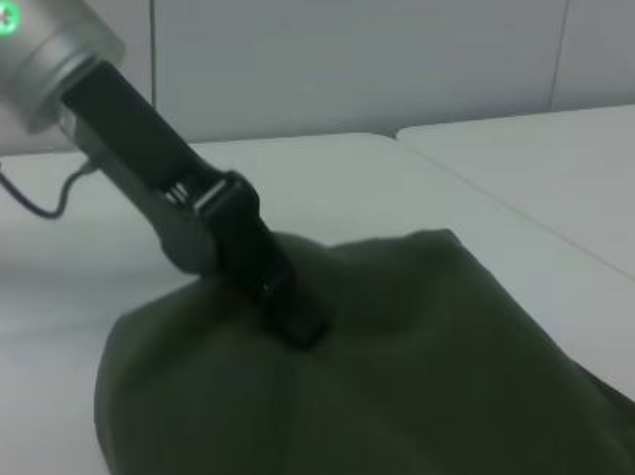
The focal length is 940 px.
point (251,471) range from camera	14.9 in
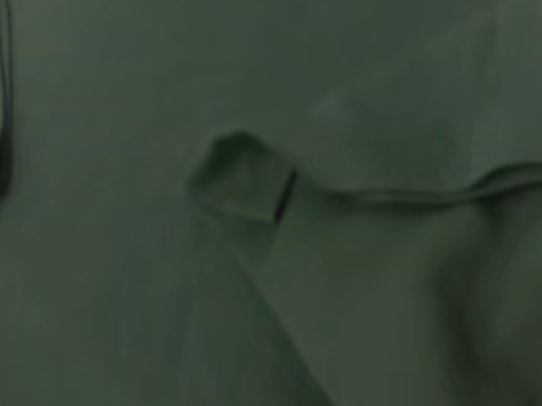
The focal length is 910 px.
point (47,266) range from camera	14.3 in
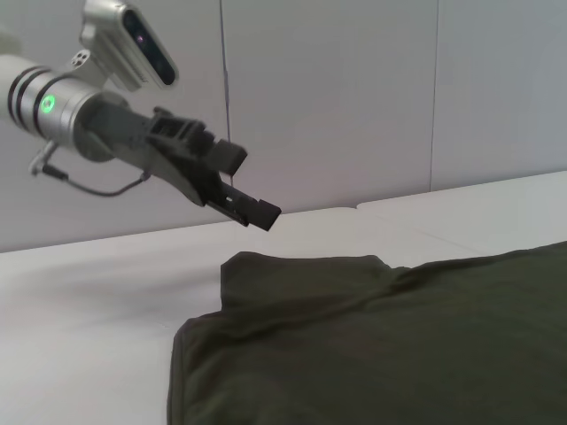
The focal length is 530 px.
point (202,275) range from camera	24.8 in
